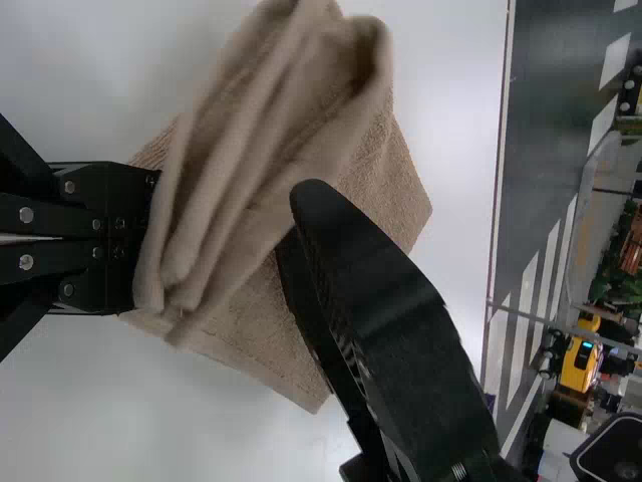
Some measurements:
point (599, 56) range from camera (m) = 4.86
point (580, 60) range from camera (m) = 4.18
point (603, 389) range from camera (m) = 8.92
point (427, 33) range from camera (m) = 0.34
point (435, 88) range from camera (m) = 0.37
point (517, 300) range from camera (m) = 4.35
